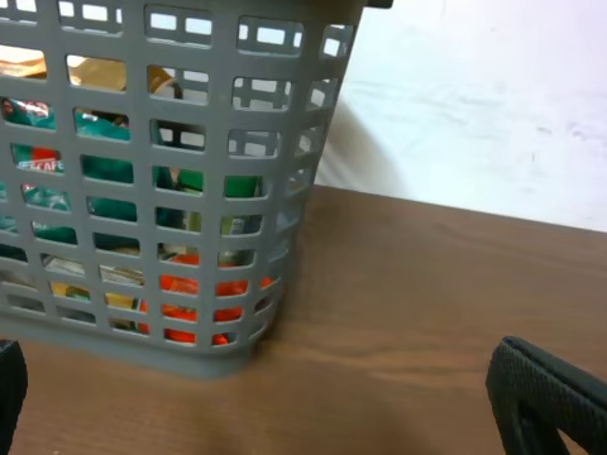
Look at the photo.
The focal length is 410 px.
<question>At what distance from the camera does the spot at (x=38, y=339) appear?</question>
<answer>about 11.7 in</answer>
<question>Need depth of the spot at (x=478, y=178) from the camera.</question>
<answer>about 24.4 in</answer>
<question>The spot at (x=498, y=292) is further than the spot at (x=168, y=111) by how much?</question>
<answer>about 11.4 in</answer>
